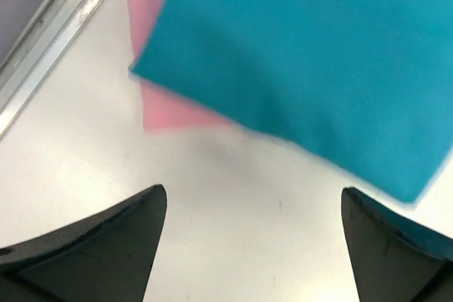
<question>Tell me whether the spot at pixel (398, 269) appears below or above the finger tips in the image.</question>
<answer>Below.</answer>
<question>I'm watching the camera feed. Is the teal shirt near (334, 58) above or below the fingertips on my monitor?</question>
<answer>Above.</answer>
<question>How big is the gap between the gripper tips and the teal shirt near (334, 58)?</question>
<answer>Approx. 13.5 cm.</answer>
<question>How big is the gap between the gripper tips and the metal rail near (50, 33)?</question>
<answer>Approx. 19.4 cm.</answer>
